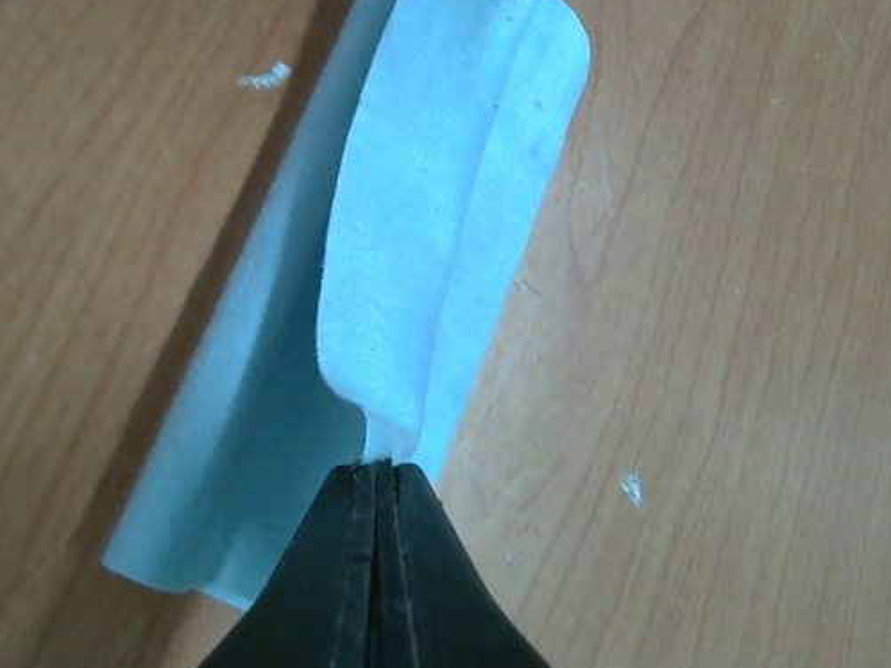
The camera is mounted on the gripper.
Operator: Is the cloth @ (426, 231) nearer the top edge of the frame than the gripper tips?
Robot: Yes
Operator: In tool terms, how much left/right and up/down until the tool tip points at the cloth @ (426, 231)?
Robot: Right 0.4 in, then up 0.9 in
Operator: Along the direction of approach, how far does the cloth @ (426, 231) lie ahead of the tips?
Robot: 1.8 in
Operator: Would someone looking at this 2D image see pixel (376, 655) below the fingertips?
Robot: Yes
